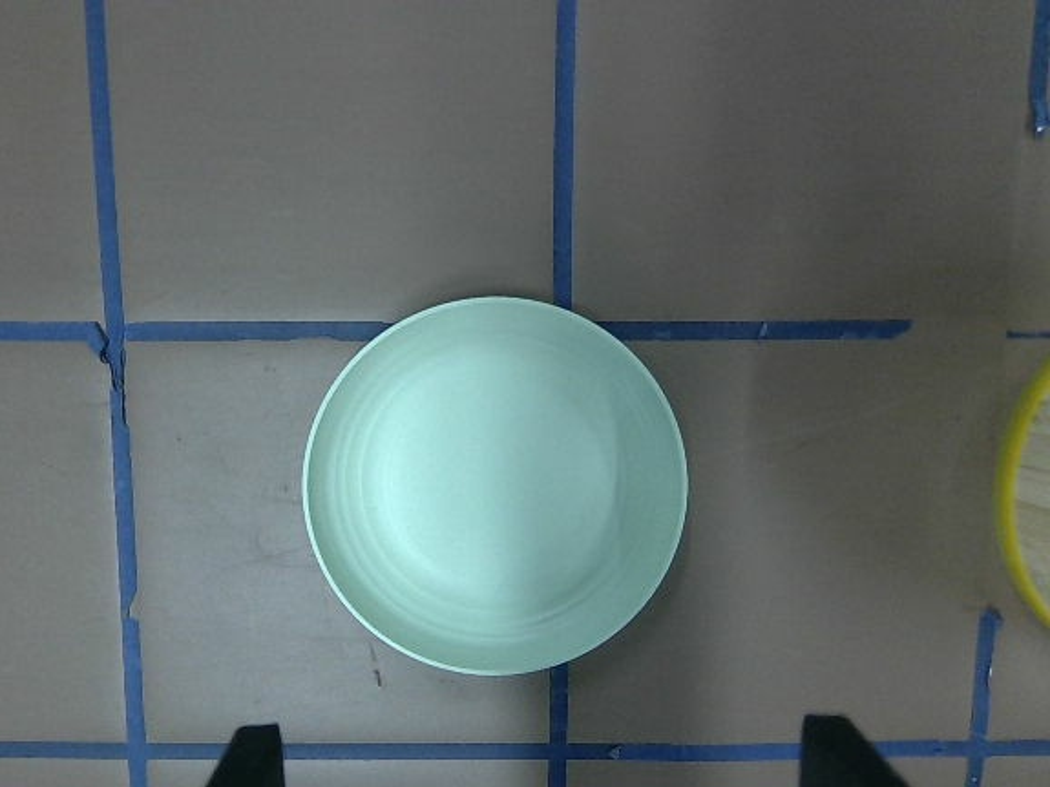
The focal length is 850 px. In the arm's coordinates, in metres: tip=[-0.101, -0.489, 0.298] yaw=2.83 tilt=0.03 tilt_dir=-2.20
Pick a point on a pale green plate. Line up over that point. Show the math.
Pale green plate: pixel (495, 482)
Going straight down, the gripper lands at: (493, 499)
Gap right in the picture ≈ 0.002 m
Gap up in the picture ≈ 0.009 m
Picture right, in the arm's axes = (cos(yaw), sin(yaw)) = (cos(2.83), sin(2.83)) = (-0.952, 0.307)
Picture up, in the arm's axes = (-sin(yaw), cos(yaw)) = (-0.307, -0.952)
Move = gap right × picture right + gap up × picture up = 0.002 × (-0.952, 0.307) + 0.009 × (-0.307, -0.952) = (-0.005, -0.008) m
Goal = tip + move = (-0.101, -0.489) + (-0.005, -0.008) = (-0.106, -0.497) m
Length of the move = √((-0.005)² + (-0.008)²) = 0.009 m
Already lined up (within 0.02 m)? 0.009 < 0.02, so yes
